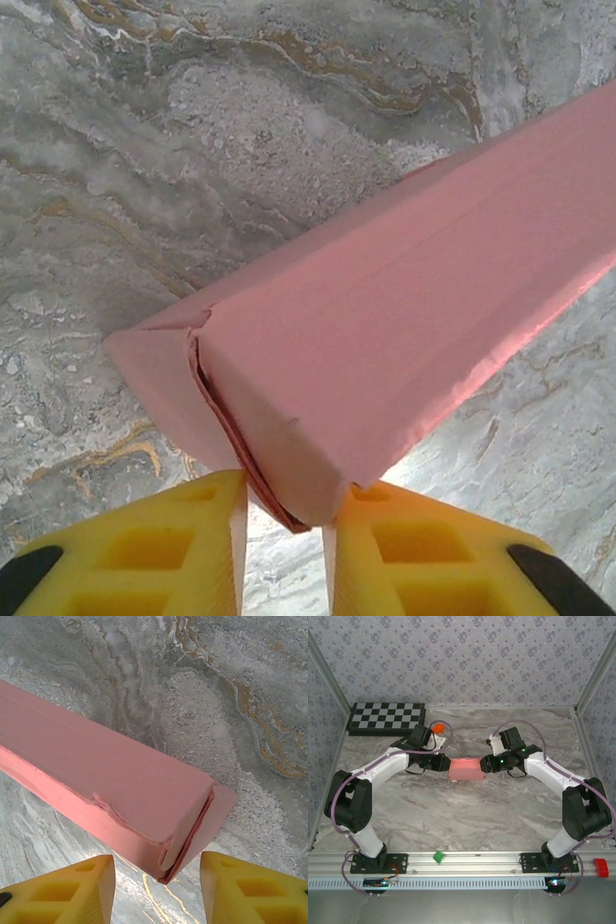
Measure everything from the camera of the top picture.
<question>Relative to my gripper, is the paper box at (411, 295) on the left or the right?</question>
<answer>right</answer>
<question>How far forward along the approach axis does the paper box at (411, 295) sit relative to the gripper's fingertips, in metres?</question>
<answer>0.013m</answer>
